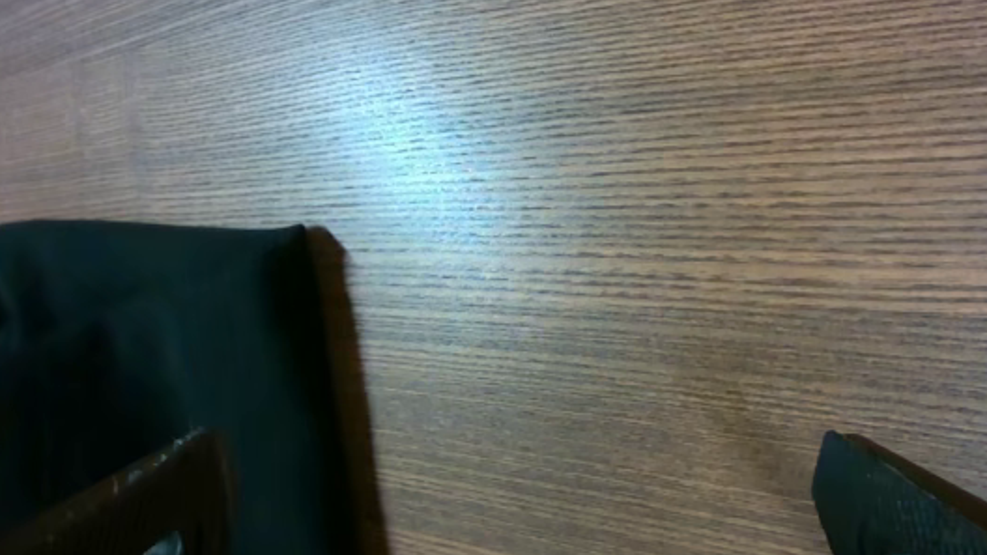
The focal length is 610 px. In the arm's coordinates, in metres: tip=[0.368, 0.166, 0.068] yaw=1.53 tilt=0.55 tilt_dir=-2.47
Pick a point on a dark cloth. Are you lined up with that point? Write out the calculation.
Dark cloth: at (135, 331)
Where the gripper would land: (646, 358)
Error right in the picture ~ -0.198 m
Error up in the picture ~ -0.005 m (measured in the arm's xy plane; from this camera angle, the point appears above the landing spot)
Picture right, in the arm's axes = (cos(yaw), sin(yaw)) = (cos(1.53), sin(1.53)) = (0.041, 0.999)
Picture up, in the arm's axes = (-sin(yaw), cos(yaw)) = (-0.999, 0.041)
Move = error right * picture right + error up * picture up = -0.198 * (0.041, 0.999) + (-0.005) * (-0.999, 0.041) = (-0.003, -0.198) m
Target = tip + move = (0.368, 0.166) + (-0.003, -0.198) = (0.365, -0.032) m
Distance to move = sqrt((-0.003)**2 + (-0.198)**2) = 0.198 m
Lined up (within 0.02 m)? 0.198 >= 0.02, so no
